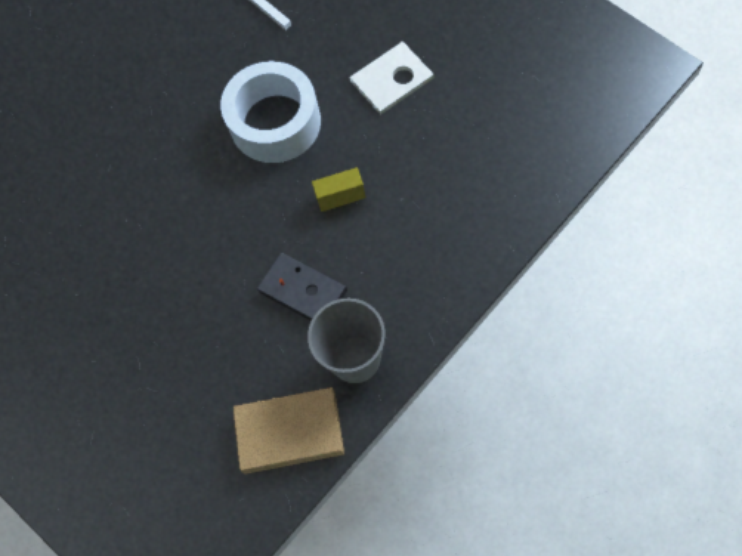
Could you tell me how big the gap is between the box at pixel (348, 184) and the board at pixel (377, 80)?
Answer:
About 9.2 cm.
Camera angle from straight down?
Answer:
About 21°.
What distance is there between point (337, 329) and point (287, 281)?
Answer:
About 8.8 cm.
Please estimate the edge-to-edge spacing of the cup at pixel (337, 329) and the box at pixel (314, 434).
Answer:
About 1.3 cm.
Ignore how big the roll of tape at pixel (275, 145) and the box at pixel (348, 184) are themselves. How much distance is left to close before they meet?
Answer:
About 5.6 cm.
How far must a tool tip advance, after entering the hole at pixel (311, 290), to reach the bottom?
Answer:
About 0.6 cm.
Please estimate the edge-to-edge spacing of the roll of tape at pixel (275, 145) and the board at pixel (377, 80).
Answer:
About 5.1 cm.
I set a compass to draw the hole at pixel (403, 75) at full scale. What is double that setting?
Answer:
About 2.6 cm.
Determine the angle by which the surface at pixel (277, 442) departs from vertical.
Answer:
About 90°.
